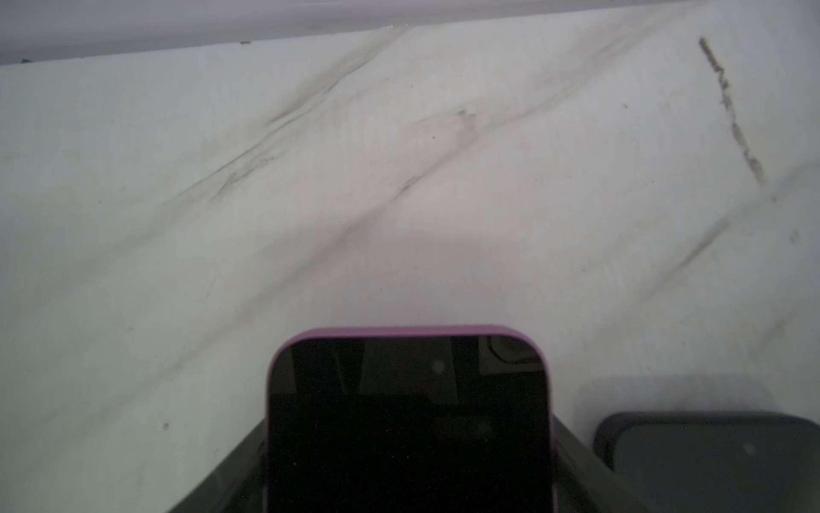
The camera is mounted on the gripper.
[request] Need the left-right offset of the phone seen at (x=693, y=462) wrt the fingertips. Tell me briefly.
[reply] Maybe 8.8cm right.
